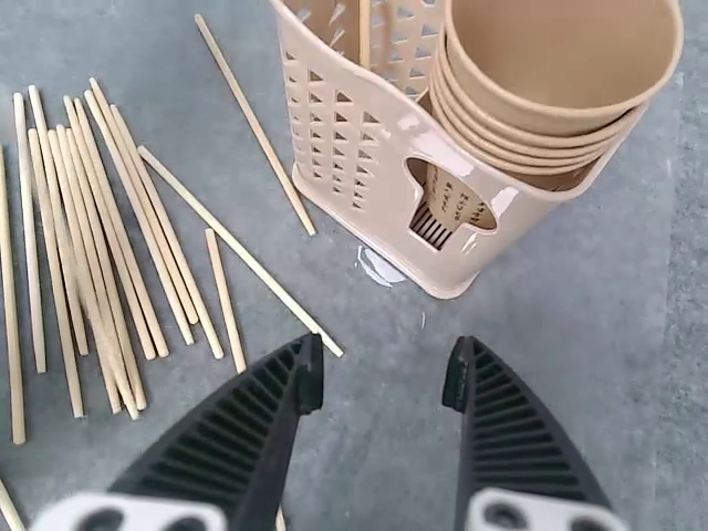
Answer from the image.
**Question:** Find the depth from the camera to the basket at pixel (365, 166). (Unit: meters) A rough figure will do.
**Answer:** 0.25m

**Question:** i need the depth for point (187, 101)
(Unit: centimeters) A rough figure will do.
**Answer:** 36cm

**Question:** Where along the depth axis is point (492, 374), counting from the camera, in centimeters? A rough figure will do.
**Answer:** 11cm

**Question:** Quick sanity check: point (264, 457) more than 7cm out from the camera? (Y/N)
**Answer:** Y

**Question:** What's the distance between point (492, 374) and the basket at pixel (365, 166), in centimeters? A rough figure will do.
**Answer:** 16cm

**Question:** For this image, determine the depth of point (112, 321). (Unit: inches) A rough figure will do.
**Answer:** 12in

